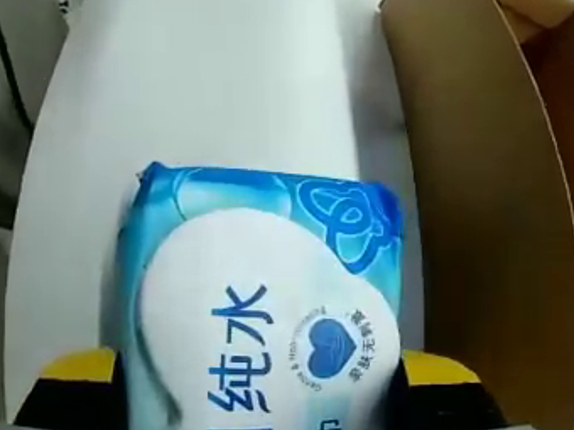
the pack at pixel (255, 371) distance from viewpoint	3.3 inches.
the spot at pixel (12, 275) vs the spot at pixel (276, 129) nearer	The spot at pixel (12, 275).
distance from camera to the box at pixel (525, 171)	4.2 inches.
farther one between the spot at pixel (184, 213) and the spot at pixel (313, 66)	The spot at pixel (313, 66).
